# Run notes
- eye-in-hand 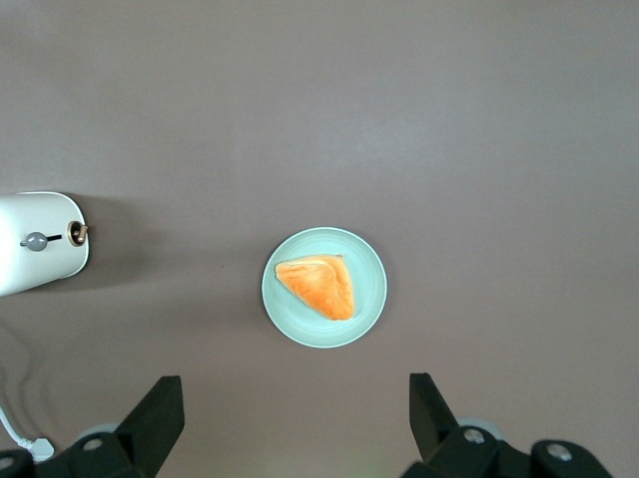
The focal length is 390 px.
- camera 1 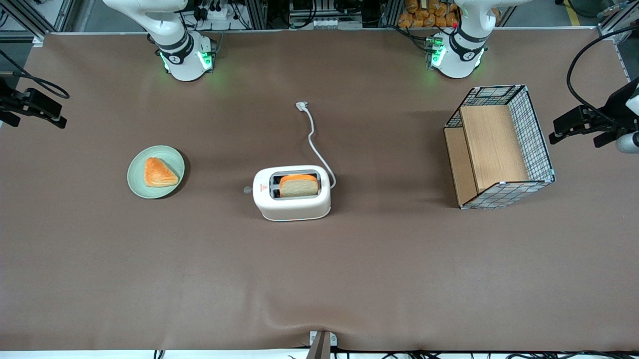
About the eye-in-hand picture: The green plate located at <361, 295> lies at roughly 629 millimeters from the camera.
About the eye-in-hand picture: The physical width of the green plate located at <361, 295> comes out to 199 millimeters.
